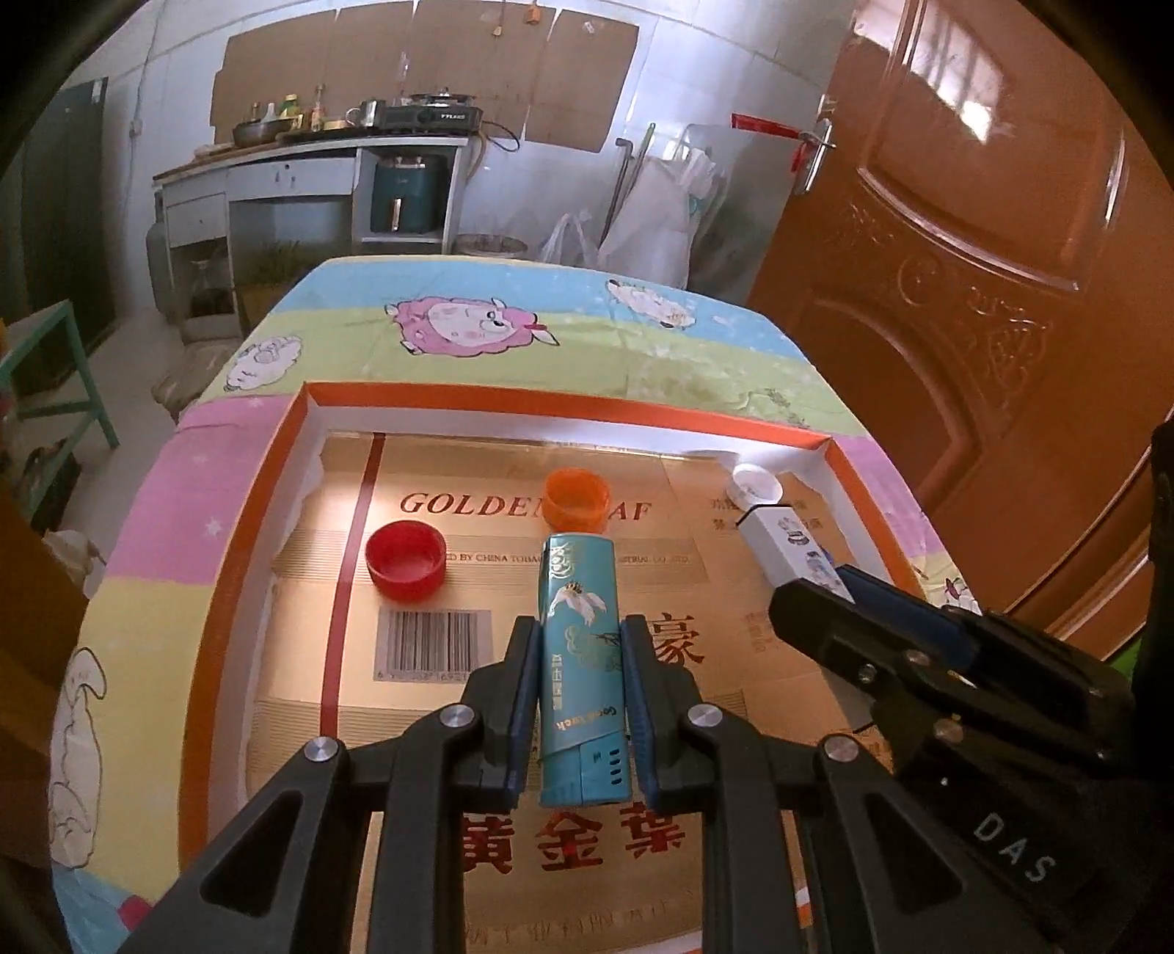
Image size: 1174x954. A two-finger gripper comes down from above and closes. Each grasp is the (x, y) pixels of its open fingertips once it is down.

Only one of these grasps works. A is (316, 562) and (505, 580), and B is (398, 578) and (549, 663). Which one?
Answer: A

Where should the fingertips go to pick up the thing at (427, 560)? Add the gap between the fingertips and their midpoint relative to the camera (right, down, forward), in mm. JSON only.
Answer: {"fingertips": [[341, 578], [474, 558]], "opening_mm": 52, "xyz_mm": [-66, 21, 159]}

